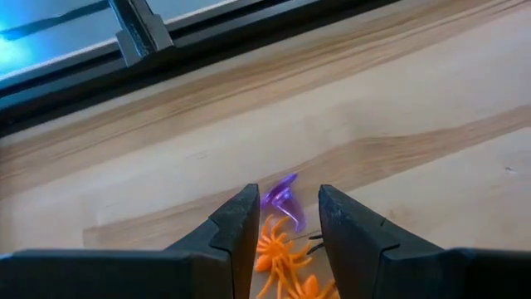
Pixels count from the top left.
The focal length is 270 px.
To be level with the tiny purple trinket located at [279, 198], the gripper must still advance 1.5 centimetres.
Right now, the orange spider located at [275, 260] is 2.9 centimetres from the gripper tips.
